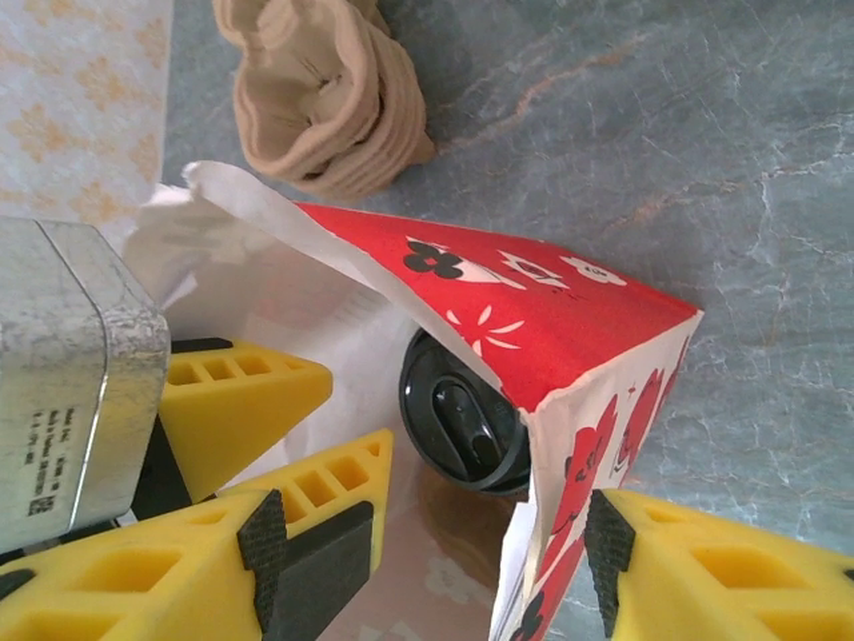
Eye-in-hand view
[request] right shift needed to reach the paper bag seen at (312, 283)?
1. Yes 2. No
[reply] 2.
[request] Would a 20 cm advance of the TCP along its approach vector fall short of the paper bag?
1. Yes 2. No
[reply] 2.
